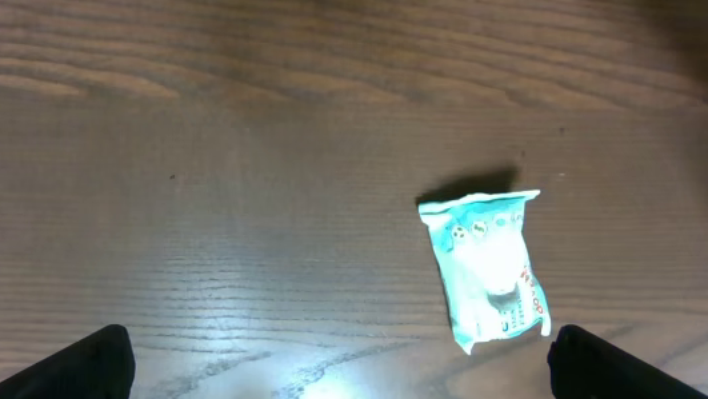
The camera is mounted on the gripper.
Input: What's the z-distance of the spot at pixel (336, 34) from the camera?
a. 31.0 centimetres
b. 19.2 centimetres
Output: a.
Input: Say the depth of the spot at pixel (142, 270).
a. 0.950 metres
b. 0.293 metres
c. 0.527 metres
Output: b.
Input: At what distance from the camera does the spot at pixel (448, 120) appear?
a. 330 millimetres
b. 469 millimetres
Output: a.
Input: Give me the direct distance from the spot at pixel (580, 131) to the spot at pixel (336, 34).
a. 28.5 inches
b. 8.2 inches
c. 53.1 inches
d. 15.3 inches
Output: b.
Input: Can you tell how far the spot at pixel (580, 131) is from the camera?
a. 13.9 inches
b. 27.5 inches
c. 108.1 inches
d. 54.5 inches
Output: a.
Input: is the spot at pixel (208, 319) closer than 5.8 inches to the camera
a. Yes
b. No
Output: b.
